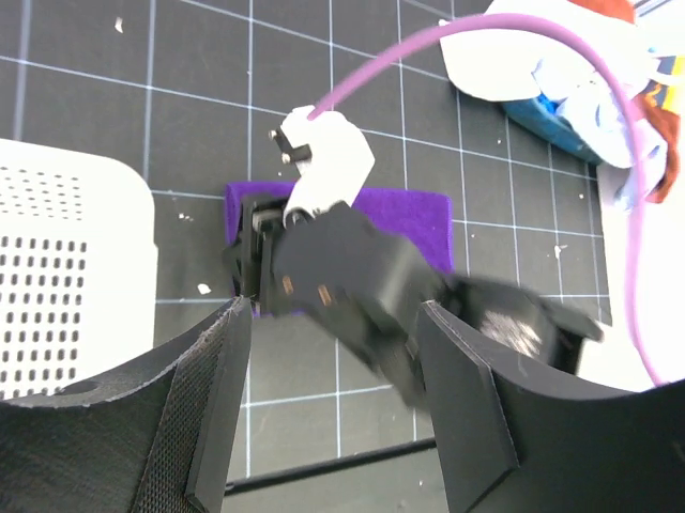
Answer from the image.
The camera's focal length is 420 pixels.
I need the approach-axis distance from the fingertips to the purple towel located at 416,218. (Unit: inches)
about 12.0 inches
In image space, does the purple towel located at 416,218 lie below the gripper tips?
no
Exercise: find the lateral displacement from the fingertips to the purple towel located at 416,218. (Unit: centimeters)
10.1 centimeters to the right
